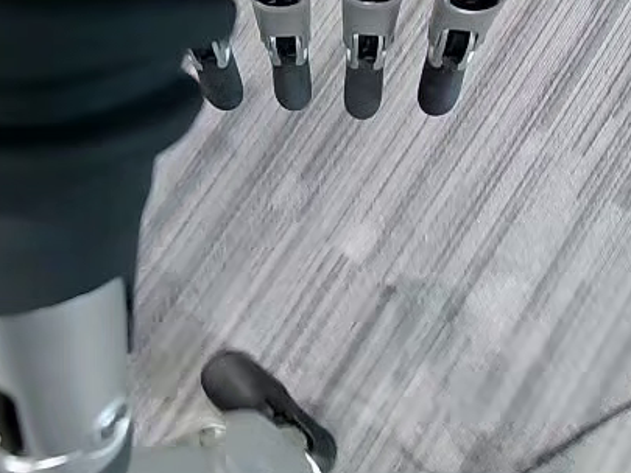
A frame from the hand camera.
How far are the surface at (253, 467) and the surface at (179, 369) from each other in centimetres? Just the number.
26.6

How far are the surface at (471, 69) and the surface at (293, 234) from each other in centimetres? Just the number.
29.6

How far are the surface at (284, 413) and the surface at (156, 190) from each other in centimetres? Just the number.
29.6

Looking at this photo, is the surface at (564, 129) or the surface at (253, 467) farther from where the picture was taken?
surface at (564, 129)

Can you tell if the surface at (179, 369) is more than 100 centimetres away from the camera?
No

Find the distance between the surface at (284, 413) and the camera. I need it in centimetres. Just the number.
54.7

